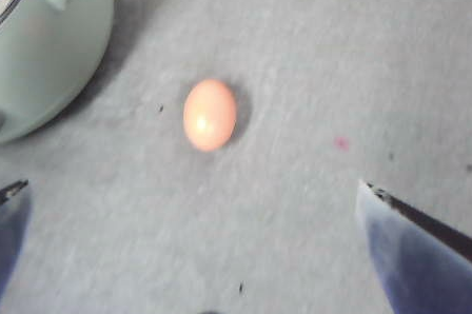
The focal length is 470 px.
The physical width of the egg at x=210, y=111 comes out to 4.2 cm.
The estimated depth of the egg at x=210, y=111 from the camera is 37.2 cm.
